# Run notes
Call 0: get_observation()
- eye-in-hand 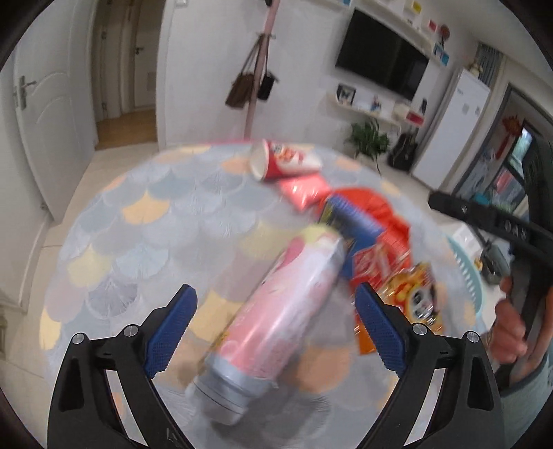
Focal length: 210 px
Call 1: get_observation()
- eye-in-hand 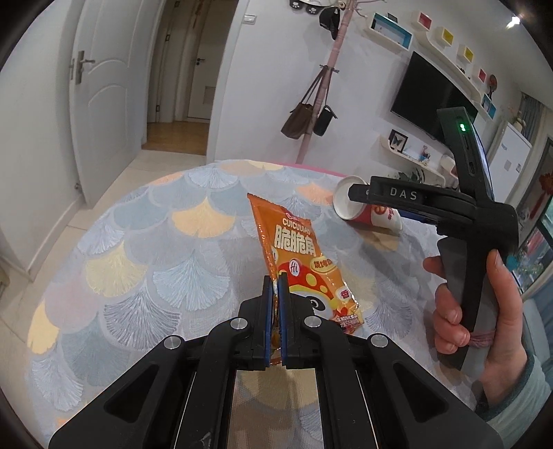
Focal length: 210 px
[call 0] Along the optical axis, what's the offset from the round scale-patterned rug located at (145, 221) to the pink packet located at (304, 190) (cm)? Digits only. 5.6
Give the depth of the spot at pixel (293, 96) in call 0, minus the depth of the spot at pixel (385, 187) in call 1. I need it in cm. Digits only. 136.9
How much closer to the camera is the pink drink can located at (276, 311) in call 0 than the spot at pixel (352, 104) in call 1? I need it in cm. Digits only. 126.3
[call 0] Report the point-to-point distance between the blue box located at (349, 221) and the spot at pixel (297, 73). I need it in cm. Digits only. 170.0
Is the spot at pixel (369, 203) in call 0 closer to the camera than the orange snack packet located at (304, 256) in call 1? Nope.
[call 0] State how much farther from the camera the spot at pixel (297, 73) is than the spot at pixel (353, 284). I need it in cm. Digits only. 116.1
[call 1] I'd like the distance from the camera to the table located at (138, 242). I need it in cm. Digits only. 15.4
